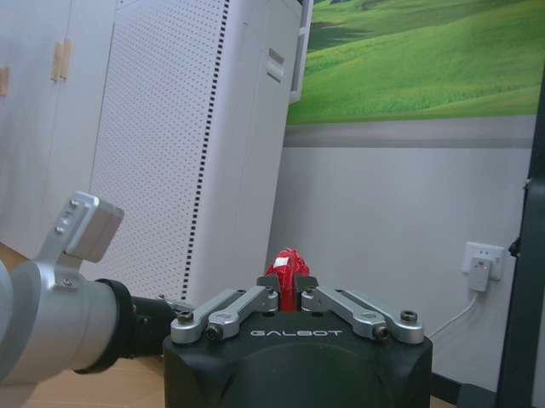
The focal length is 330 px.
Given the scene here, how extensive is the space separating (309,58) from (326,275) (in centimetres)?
80.3

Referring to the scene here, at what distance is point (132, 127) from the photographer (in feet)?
3.167

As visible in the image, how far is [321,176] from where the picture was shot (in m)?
1.177

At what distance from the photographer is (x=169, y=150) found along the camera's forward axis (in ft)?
2.800

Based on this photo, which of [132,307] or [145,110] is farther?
[145,110]

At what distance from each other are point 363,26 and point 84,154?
1.076 m

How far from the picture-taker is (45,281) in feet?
0.676

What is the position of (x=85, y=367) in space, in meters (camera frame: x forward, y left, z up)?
(0.231, 0.127, -0.114)

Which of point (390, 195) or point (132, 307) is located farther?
point (390, 195)

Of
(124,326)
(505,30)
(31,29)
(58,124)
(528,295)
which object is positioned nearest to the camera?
(124,326)

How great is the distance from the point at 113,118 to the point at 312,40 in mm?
767

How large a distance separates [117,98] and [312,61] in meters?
0.699

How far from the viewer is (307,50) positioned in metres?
1.253

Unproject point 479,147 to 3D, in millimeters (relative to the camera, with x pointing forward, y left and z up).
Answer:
(891, -573, 158)

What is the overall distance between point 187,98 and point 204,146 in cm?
14.5

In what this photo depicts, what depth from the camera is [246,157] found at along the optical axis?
2.829ft

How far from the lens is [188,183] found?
79.8 centimetres

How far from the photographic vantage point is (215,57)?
780 mm

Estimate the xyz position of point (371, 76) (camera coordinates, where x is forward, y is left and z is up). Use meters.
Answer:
(1.094, -0.343, 0.430)

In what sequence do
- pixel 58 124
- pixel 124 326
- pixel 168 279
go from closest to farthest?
pixel 124 326, pixel 168 279, pixel 58 124

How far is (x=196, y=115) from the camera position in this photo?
80.1cm

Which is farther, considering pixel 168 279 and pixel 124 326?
pixel 168 279

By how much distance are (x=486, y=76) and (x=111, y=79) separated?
111.6cm
